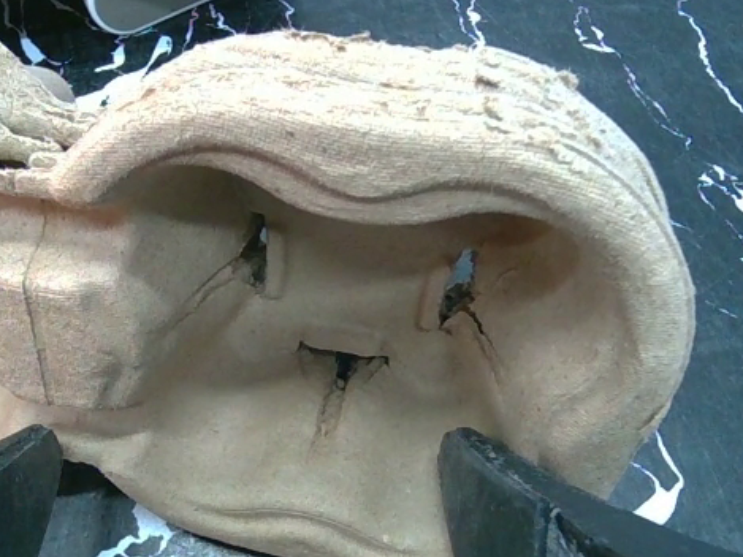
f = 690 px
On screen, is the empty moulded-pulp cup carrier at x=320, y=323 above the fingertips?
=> yes
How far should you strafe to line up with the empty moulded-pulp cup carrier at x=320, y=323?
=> right: 1.6 cm
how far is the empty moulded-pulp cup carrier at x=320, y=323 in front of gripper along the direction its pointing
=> approximately 1.4 cm
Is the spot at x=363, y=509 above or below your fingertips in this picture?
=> below
